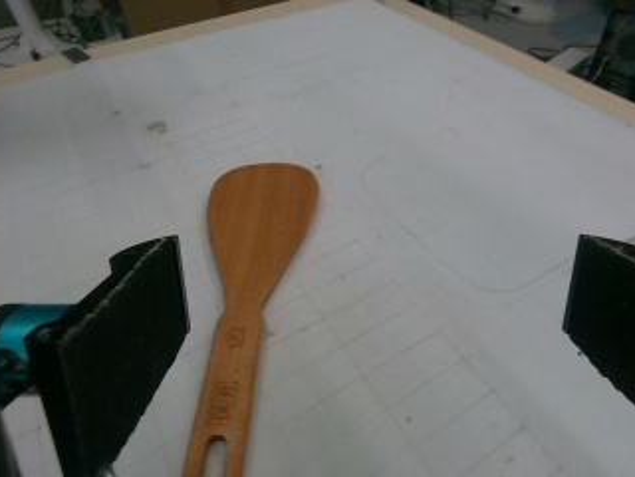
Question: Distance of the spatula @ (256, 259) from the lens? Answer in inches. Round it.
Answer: 10 in.

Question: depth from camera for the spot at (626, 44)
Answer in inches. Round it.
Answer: 51 in.

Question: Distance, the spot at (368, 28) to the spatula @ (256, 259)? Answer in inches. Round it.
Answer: 15 in.

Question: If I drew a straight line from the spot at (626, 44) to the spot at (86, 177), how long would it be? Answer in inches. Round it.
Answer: 62 in.

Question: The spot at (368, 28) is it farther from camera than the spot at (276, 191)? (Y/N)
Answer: Y.

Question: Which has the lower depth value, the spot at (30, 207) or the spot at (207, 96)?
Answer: The spot at (30, 207).

